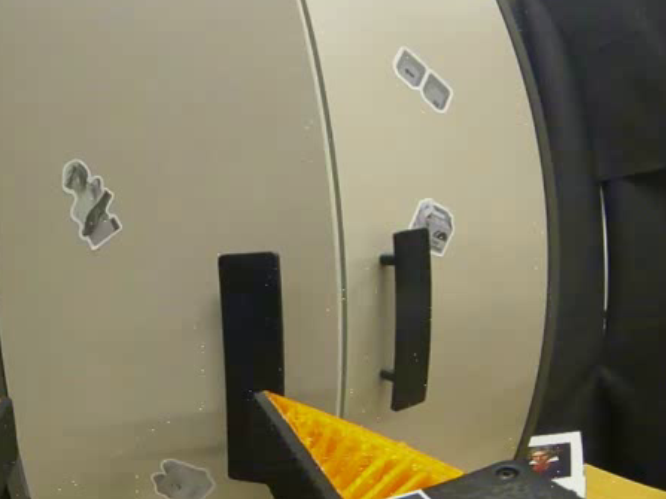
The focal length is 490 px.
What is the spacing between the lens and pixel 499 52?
37.8cm

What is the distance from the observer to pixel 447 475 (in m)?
0.103

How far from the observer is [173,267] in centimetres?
27.7

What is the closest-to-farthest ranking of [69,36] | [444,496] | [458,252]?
[444,496], [69,36], [458,252]

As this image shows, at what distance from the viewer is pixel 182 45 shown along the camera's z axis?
264mm

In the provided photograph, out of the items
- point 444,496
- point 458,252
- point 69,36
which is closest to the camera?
point 444,496

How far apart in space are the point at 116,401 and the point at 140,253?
0.119m

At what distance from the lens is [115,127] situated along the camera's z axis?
26.9 cm

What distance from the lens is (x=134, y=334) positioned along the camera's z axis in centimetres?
28.0

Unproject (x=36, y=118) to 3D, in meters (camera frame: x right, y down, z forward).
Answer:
(-0.198, -0.102, 0.267)

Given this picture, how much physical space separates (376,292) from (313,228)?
0.064 metres

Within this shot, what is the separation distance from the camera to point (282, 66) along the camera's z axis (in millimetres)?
265

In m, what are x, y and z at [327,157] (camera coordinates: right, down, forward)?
(-0.002, -0.059, 0.273)

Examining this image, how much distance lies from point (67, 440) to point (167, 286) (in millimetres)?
160

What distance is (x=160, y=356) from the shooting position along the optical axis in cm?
28.2

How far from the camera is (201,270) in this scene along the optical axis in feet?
0.908

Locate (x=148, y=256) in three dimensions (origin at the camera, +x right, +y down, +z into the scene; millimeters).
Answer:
(-113, 6, 277)

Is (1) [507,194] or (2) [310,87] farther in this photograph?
(1) [507,194]

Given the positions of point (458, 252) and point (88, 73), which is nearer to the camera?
point (88, 73)

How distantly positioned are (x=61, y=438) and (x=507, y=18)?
561mm

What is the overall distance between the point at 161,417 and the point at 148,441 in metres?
0.026

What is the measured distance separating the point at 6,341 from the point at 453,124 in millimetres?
374

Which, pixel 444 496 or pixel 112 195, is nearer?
pixel 444 496
